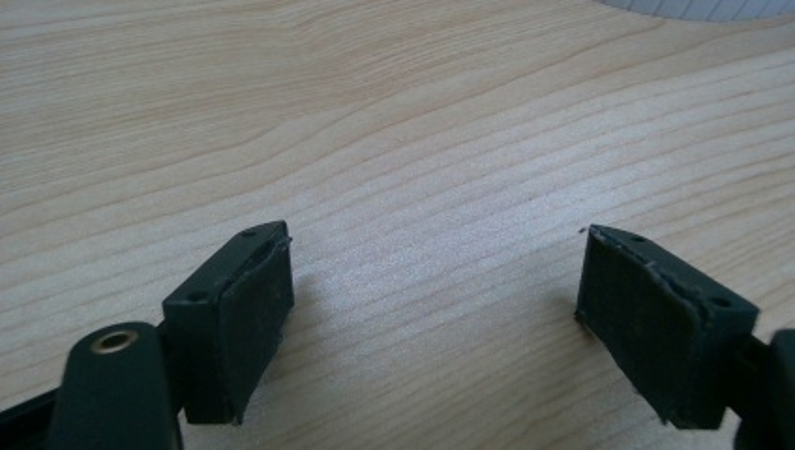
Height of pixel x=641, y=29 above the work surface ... 0.0 inches
